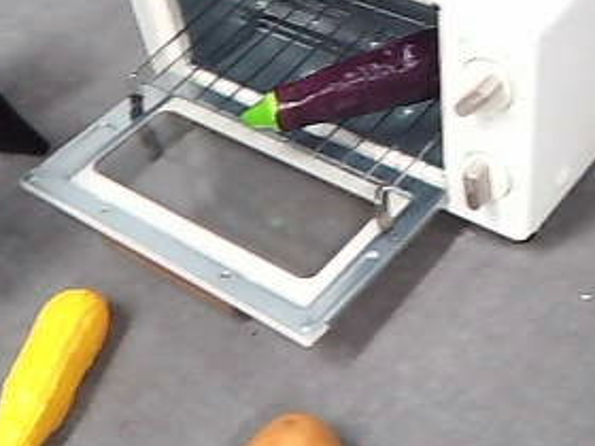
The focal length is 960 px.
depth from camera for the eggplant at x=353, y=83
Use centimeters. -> 66.2 cm
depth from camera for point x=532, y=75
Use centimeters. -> 55.6 cm
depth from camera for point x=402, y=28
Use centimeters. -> 80.1 cm
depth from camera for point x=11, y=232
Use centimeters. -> 77.7 cm
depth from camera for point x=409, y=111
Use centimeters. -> 72.5 cm
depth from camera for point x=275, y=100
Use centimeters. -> 67.6 cm
